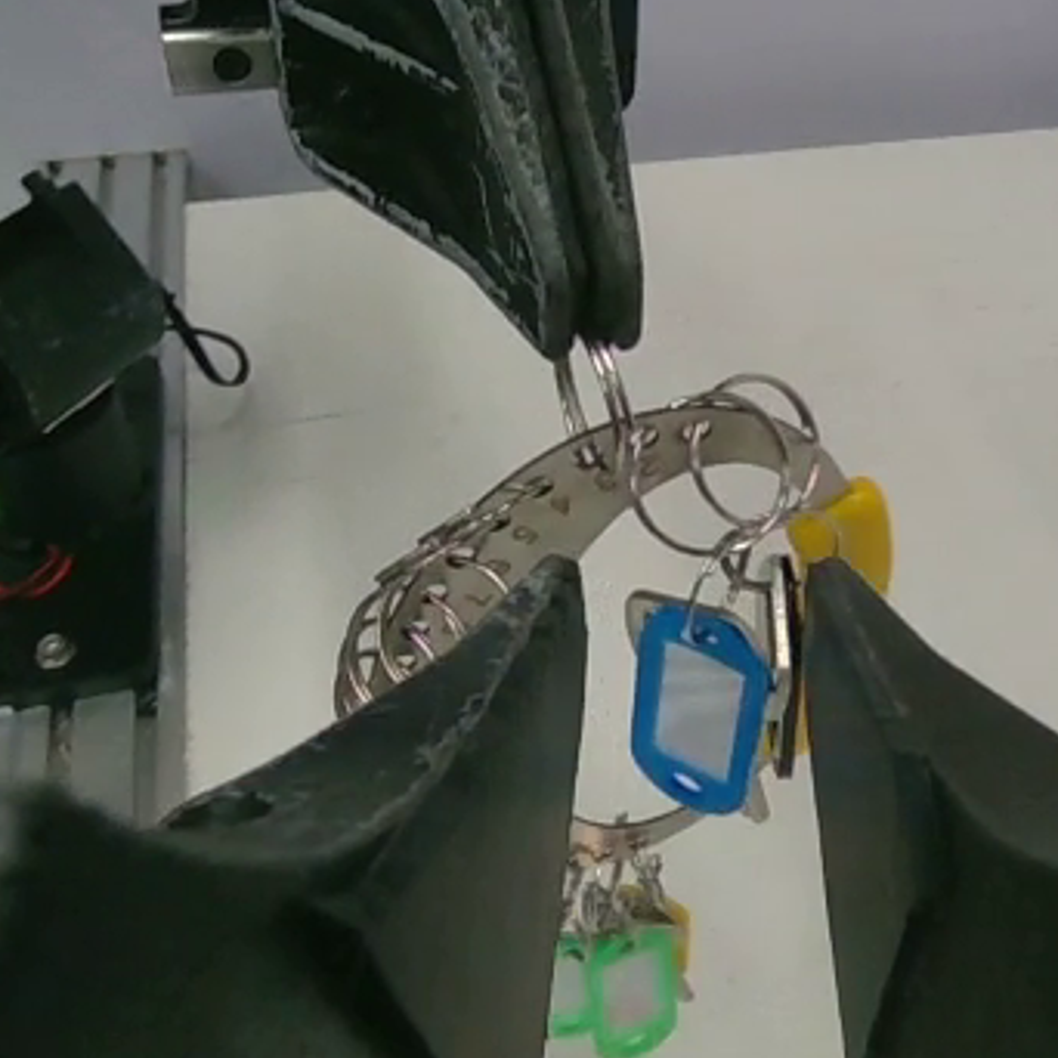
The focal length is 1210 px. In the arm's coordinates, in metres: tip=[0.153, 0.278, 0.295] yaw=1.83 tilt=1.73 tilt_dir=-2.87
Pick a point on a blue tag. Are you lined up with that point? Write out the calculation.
Blue tag: pixel (706, 679)
Spot straight below the gripper: below the picture
Offset right in the picture: about 0.004 m
Offset up in the picture: about 0.015 m
Picture right, in the arm's axes = (cos(yaw), sin(yaw)) = (cos(1.83), sin(1.83)) = (-0.256, 0.967)
Picture up, in the arm's axes = (-sin(yaw), cos(yaw)) = (-0.967, -0.256)
Move = offset right * picture right + offset up * picture up = 0.004 * (-0.256, 0.967) + 0.015 * (-0.967, -0.256) = (-0.016, 0.000) m
Target = tip + move = (0.153, 0.278) + (-0.016, 0.000) = (0.137, 0.278) m
Length of the move = sqrt((-0.016)^2 + 0.000^2) = 0.016 m
Lined up (within 0.02 m)? 0.016 < 0.02, so yes
